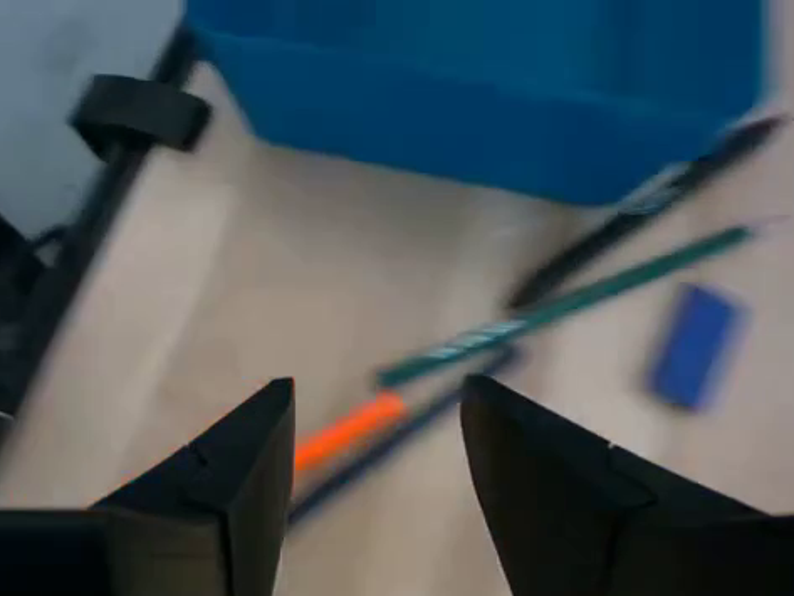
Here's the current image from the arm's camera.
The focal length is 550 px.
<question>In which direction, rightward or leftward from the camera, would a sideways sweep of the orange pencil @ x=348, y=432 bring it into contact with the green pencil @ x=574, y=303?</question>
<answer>rightward</answer>
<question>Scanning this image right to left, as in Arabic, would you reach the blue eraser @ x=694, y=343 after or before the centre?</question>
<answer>before</answer>
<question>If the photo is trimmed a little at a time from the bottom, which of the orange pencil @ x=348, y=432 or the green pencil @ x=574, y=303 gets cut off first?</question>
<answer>the orange pencil</answer>
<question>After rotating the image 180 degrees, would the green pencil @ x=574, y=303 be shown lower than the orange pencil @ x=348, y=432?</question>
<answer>yes</answer>
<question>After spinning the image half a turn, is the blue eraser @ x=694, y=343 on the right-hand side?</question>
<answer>no</answer>
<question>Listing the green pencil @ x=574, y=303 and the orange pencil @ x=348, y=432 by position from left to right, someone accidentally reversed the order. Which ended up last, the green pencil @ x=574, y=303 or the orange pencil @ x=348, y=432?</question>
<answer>the orange pencil</answer>
